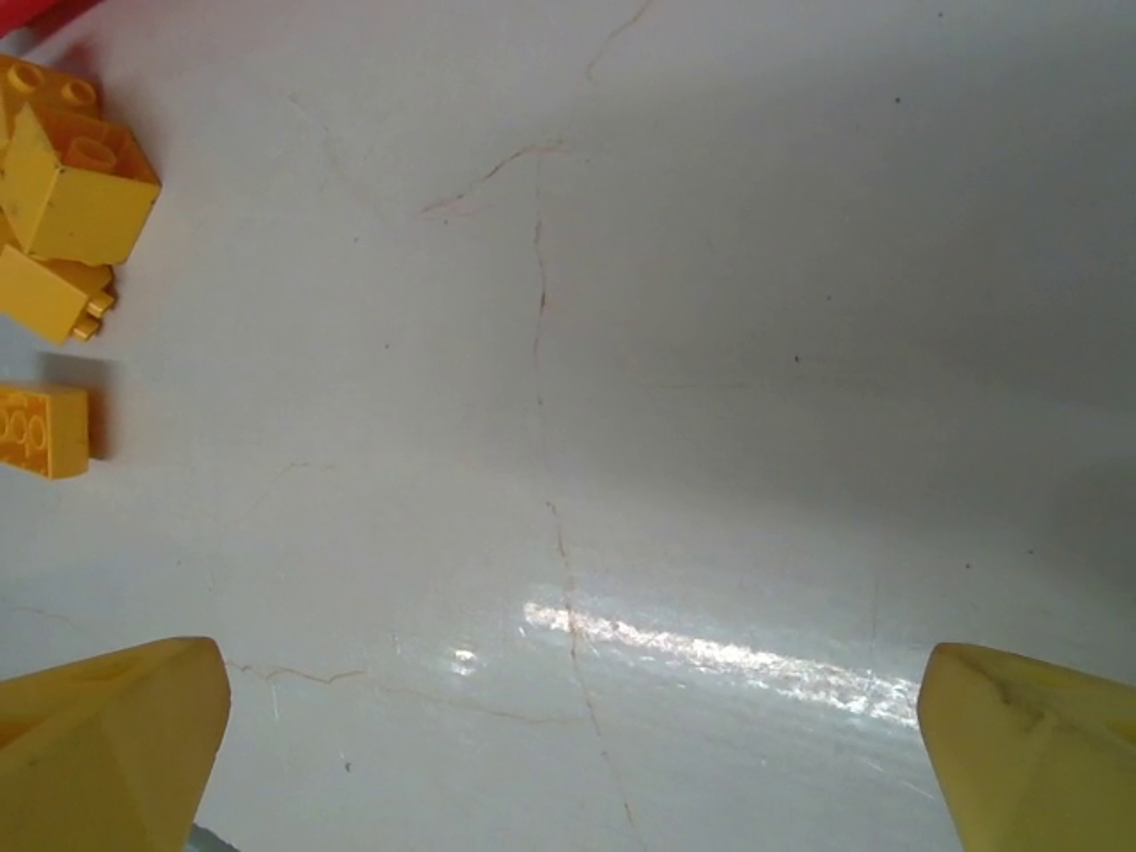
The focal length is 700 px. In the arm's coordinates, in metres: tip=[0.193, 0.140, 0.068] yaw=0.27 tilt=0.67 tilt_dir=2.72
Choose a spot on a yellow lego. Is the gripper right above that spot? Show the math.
Yellow lego: at (45, 435)
Spot straight below the gripper: (720, 575)
Offset right in the image: about -0.249 m
Offset up in the image: about 0.019 m
Image right, in the arm's axes = (cos(yaw), sin(yaw)) = (cos(0.27), sin(0.27)) = (0.964, 0.267)
Image up, in the arm's axes = (-sin(yaw), cos(yaw)) = (-0.267, 0.964)
Move = offset right * image right + offset up * image up = -0.249 * (0.964, 0.267) + 0.019 * (-0.267, 0.964) = (-0.245, -0.048) m
Goal = tip + move = (0.193, 0.140) + (-0.245, -0.048) = (-0.052, 0.092) m
Distance to move = sqrt((-0.245)^2 + (-0.048)^2) = 0.250 m
Lined up (within 0.02 m)? 0.250 >= 0.02, so no
